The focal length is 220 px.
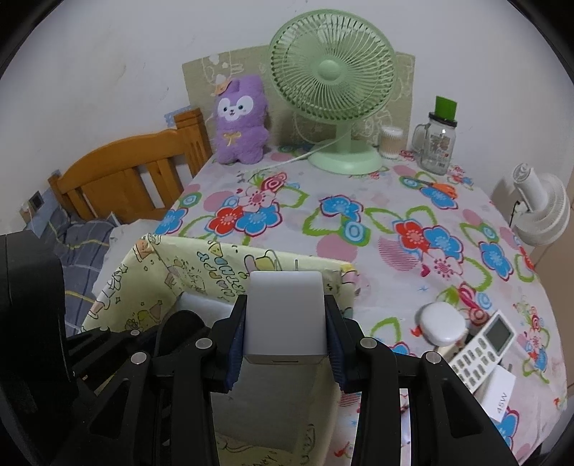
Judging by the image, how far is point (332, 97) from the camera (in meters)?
0.288

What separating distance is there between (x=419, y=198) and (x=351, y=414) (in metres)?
0.369

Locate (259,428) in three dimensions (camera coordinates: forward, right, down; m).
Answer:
(0.141, -0.022, 0.158)

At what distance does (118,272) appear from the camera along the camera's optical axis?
155mm

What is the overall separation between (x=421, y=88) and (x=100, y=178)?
109.4 cm

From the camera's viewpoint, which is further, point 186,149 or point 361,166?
point 186,149

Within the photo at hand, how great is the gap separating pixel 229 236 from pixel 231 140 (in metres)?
0.262

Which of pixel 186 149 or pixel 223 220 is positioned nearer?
pixel 223 220

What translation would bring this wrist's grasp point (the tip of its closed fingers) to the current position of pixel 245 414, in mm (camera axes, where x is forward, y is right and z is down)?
(22, -36, 112)

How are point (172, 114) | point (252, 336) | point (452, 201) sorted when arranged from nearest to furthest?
point (252, 336) → point (452, 201) → point (172, 114)

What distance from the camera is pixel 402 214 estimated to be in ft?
1.060

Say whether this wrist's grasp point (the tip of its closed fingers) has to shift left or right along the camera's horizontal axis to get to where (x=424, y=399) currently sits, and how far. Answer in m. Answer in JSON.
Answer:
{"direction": "right", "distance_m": 0.045}

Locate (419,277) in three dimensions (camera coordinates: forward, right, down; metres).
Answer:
(0.236, 0.167, 0.040)

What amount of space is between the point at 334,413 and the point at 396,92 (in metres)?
0.630

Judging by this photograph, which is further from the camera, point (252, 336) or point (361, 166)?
point (361, 166)

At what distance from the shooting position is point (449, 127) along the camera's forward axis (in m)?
0.328

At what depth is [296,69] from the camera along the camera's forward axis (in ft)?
0.879

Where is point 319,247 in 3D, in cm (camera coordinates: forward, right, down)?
(28.7, 4.4, 0.3)

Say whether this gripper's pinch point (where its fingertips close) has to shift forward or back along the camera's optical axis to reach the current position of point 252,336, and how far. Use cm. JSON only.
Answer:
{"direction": "back", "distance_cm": 3.4}

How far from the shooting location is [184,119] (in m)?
0.467

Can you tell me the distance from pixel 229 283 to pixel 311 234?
149 millimetres

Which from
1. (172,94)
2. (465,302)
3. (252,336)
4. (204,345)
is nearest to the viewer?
(204,345)

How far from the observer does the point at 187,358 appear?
0.218 ft

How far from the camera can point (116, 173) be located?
58.9cm

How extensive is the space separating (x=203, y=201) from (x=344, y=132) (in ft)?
1.048

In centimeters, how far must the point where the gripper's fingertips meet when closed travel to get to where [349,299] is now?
3.9

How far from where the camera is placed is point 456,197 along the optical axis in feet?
1.145
